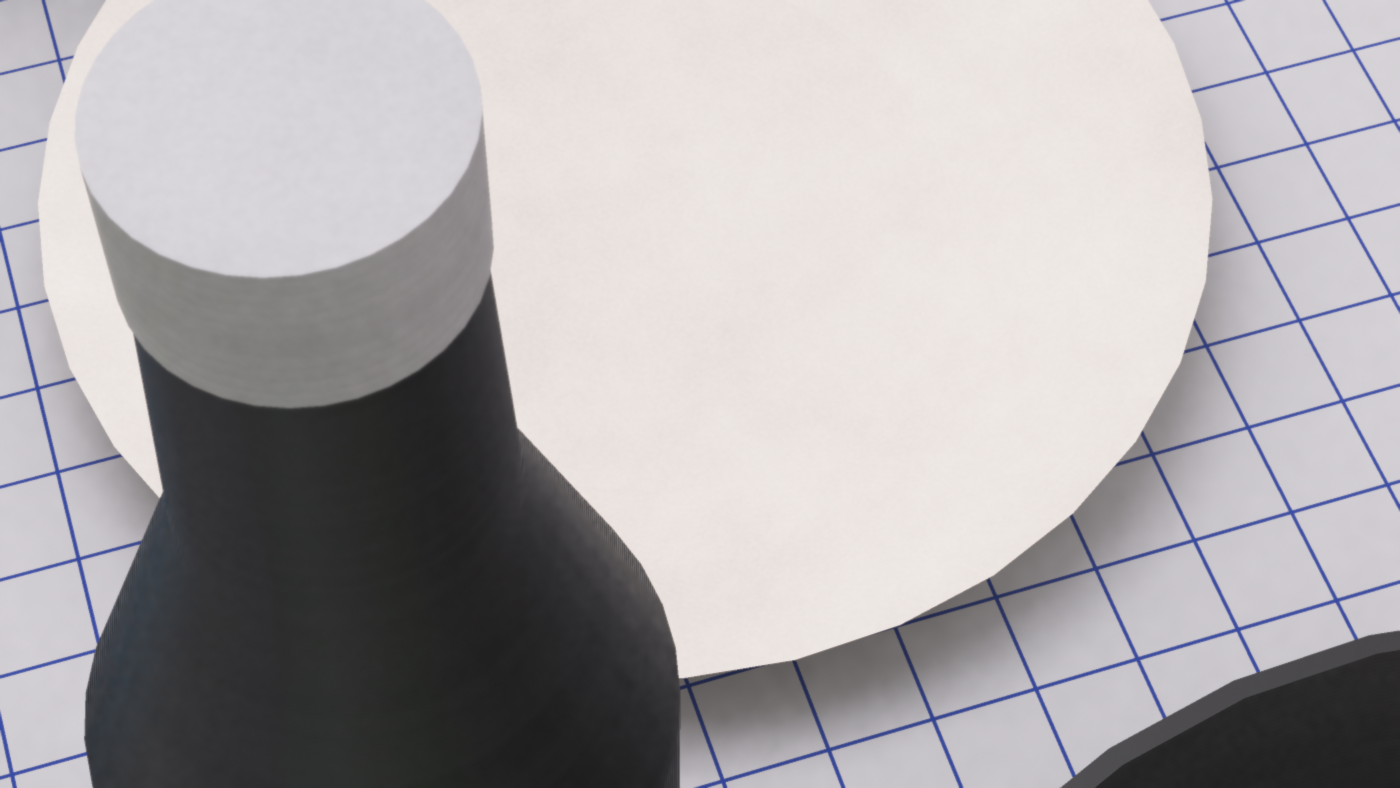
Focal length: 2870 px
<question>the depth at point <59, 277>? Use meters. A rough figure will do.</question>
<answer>Approximately 0.46 meters.</answer>
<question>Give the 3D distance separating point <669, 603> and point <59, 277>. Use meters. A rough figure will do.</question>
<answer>Approximately 0.11 meters.</answer>
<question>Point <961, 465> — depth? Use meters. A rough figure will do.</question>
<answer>Approximately 0.45 meters.</answer>
